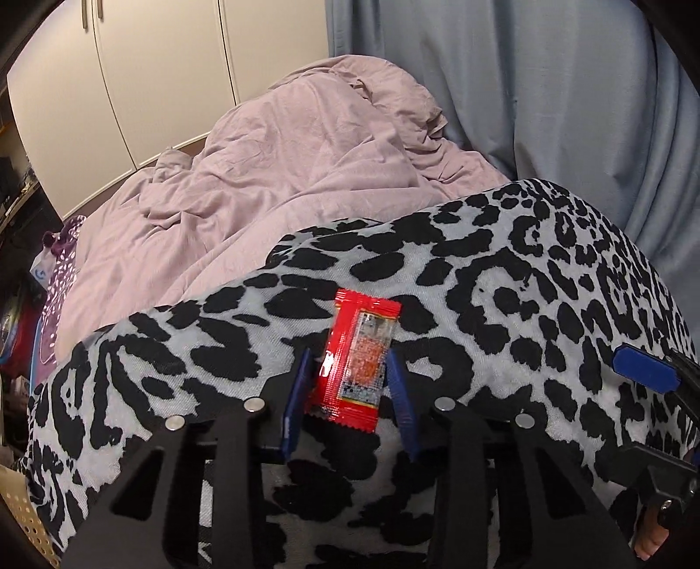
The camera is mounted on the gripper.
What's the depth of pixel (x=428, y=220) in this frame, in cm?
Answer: Roughly 19.4 cm.
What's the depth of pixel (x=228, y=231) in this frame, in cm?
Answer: Roughly 40.8 cm.
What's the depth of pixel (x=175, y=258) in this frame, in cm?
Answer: Roughly 36.9 cm.
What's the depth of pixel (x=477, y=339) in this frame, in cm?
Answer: Roughly 13.5 cm.
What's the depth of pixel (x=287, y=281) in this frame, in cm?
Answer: Roughly 15.6 cm.
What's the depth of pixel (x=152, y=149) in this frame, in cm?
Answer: Roughly 71.7 cm.
